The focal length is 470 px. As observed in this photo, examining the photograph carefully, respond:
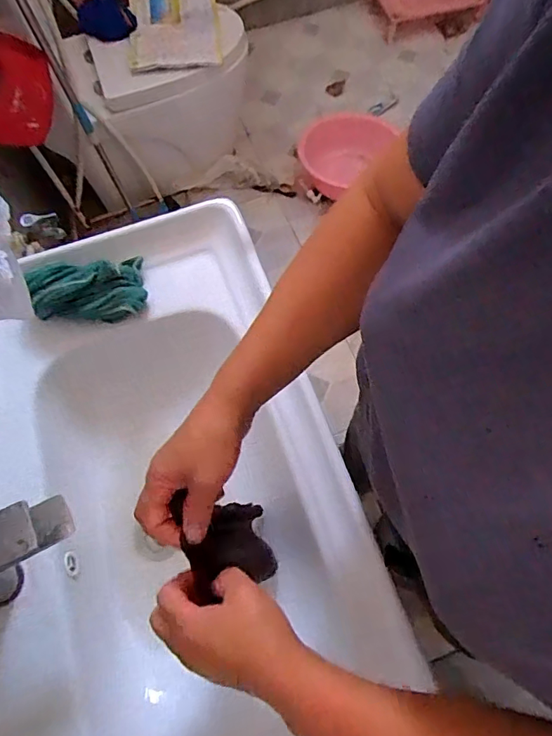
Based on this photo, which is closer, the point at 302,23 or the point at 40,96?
the point at 40,96

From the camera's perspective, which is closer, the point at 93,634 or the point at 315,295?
the point at 315,295

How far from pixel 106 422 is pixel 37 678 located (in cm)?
30.4

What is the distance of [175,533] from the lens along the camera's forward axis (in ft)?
1.284

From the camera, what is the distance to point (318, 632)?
0.546m

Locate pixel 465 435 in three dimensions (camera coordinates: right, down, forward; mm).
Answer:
(97, 35, 242)

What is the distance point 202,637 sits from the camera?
1.193 feet

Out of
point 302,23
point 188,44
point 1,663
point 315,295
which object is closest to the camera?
point 315,295

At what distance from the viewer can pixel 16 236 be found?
0.925 metres

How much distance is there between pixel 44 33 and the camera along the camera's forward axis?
1205 mm

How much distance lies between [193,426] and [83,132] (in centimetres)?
123.9

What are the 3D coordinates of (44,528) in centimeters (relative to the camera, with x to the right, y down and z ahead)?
(-21.1, 14.6, 42.9)

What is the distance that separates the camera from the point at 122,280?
0.662 meters

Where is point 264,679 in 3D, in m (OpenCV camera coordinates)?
(-0.009, 0.225, 0.341)

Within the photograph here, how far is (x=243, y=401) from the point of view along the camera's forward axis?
1.267 feet

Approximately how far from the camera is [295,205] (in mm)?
1725

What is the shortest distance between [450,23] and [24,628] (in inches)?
102.80

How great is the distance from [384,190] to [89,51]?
153.0cm

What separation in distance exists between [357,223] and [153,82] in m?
1.287

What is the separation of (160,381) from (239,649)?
0.413 metres

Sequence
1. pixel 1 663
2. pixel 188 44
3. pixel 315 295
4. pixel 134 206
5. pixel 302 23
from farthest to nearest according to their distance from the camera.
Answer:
pixel 302 23 → pixel 134 206 → pixel 188 44 → pixel 1 663 → pixel 315 295

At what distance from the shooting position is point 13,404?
622 mm

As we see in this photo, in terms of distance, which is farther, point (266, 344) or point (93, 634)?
point (93, 634)
